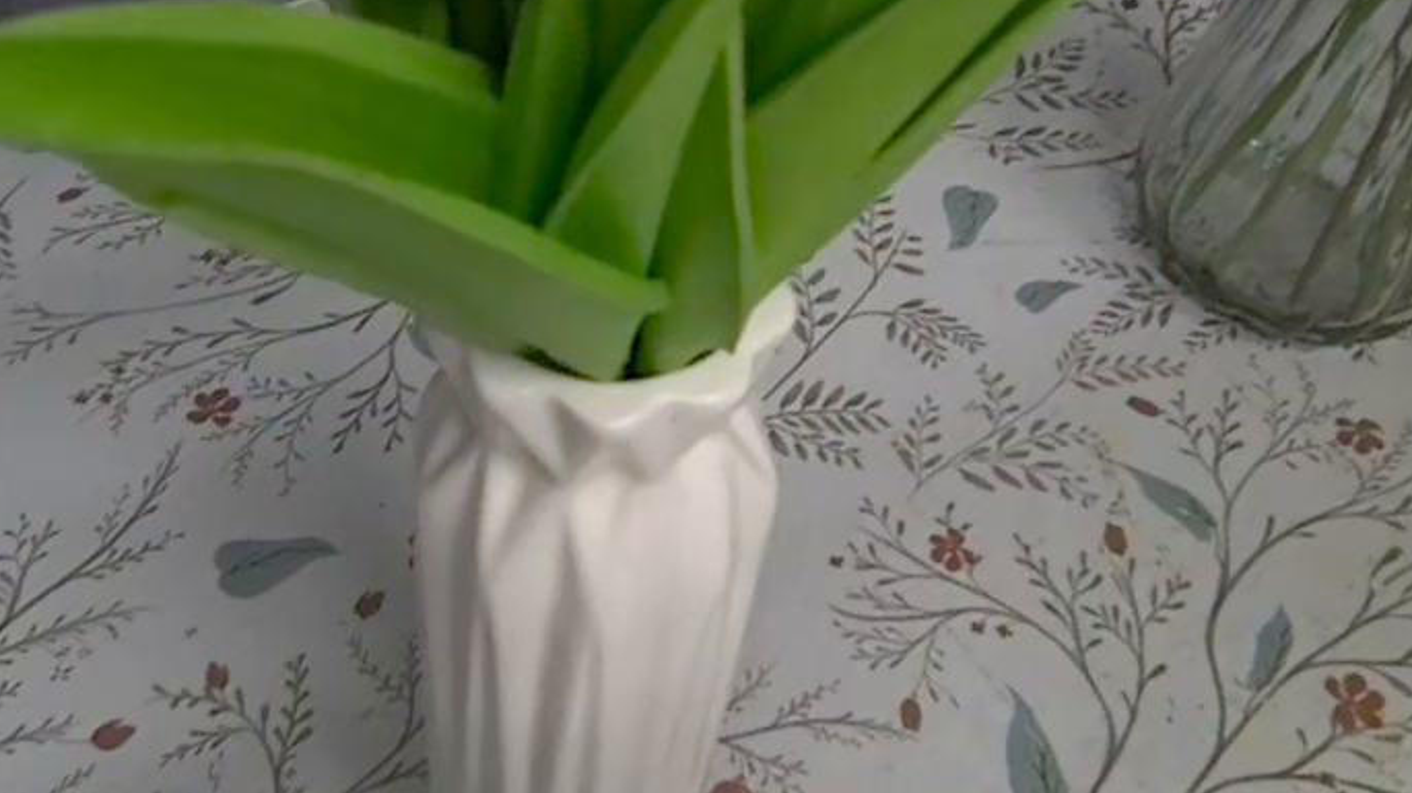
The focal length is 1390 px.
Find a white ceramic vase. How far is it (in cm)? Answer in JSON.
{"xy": [594, 491], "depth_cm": 19.6}
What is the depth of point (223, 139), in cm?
10.7
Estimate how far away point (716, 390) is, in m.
0.182
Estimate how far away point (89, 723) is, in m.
0.339
